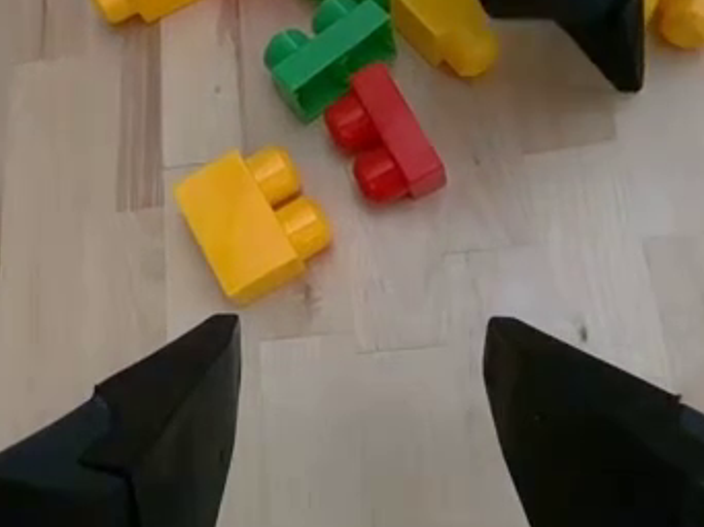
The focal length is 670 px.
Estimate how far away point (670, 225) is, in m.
0.31
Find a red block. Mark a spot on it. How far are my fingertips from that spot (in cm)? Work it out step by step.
Where the fingertips would meet: at (372, 338), depth ~ 10.9 cm
Red block: at (371, 120), depth ~ 32.1 cm
Forward = object depth - fingertip depth = 32.1 - 10.9 = 21.2 cm
Right of the fingertips ~ 2.0 cm
Down from the fingertips ~ -6.9 cm
Distance = sqrt(forward**2 + right**2 + down**2) = sqrt(21.2**2 + 2.0**2 + (-6.9)**2) = 22.4 cm
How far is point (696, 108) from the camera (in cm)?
32.8
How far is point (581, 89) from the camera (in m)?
0.34
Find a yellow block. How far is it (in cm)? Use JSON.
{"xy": [439, 17], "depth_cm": 32.7}
